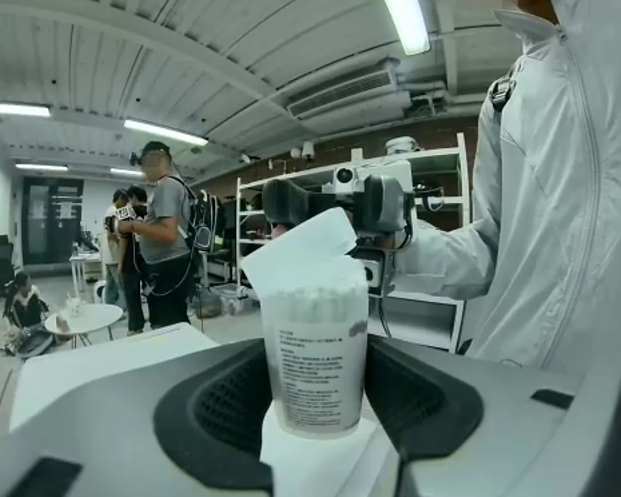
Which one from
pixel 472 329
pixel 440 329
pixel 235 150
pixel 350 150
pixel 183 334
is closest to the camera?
pixel 183 334

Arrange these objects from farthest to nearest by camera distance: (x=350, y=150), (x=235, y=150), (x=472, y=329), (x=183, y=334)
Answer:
(x=235, y=150) → (x=350, y=150) → (x=472, y=329) → (x=183, y=334)

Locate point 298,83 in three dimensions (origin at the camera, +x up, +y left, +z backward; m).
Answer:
(1.990, 0.159, -2.030)

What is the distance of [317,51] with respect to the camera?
1601 millimetres

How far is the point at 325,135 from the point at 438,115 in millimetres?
1719

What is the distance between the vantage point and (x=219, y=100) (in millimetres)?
2395

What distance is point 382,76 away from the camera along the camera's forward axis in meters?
1.684

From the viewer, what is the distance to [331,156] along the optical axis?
10.024 ft

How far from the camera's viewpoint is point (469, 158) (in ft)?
6.447

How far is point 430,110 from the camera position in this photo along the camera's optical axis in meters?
1.964

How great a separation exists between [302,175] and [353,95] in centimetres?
116.1

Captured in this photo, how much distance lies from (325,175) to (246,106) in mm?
1661

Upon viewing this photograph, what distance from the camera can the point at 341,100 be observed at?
2068 millimetres

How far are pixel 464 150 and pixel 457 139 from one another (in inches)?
34.34

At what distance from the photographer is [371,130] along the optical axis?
8.620 feet

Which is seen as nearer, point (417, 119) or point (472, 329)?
point (472, 329)

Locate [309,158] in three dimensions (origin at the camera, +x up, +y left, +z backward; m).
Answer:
(1.211, 0.023, -2.576)

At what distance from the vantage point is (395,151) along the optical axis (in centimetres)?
185.4

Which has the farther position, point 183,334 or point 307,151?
point 307,151

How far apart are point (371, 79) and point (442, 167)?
1285 millimetres

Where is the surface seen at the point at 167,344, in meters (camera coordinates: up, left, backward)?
(-0.328, 0.485, -0.581)

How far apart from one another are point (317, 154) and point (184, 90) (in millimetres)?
2215
